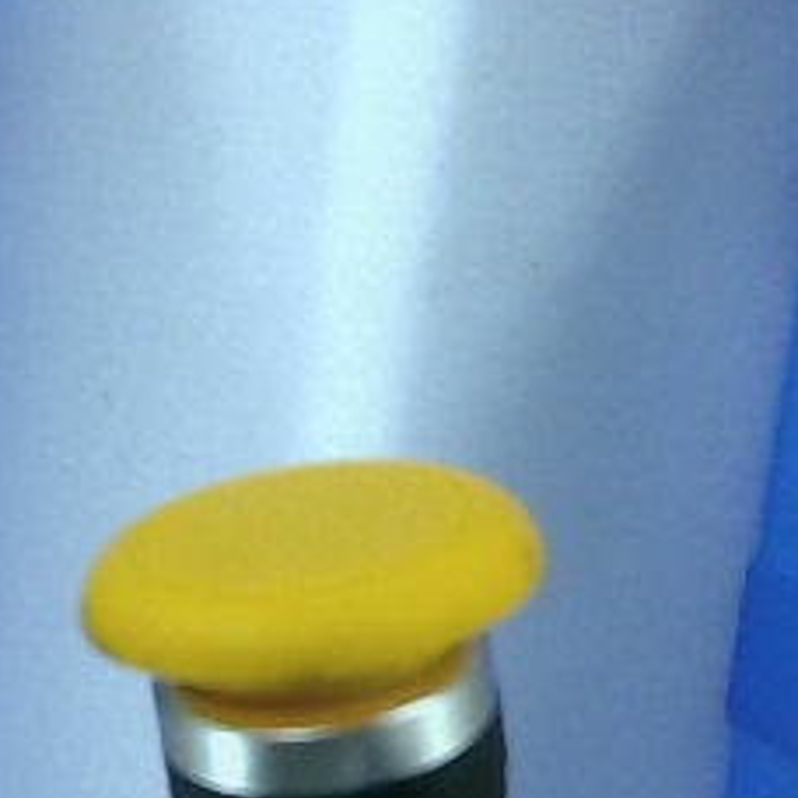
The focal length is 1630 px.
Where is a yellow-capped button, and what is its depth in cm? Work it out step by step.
Position in the image: (320, 589)
Opposite edges: (81, 605), (535, 585)
Apparent size = sqrt((535 - 81)^2 + (605 - 585)^2) = 454 px
Actual size ≈ 4.2 cm
Depth = focal length * actual size / apparent size = 1630 * 4.2 / 454 = 15.1 cm
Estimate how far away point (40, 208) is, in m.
0.319
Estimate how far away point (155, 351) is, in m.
0.325
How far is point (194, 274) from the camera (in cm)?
32.5
